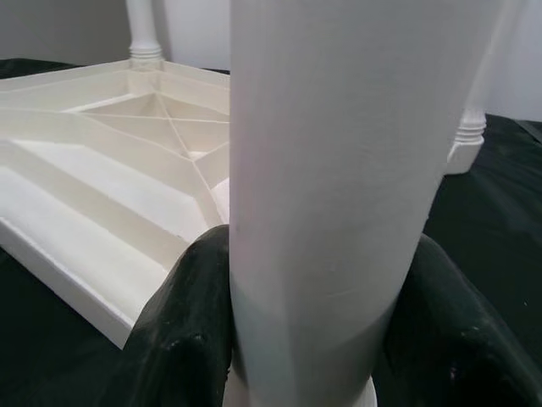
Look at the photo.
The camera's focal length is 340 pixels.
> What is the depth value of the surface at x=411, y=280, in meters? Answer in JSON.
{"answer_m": 0.064}
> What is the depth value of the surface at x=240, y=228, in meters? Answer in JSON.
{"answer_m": 0.058}
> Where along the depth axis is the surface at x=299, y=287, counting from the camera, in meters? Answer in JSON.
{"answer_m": 0.056}
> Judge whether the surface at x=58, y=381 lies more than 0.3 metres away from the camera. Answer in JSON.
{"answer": false}
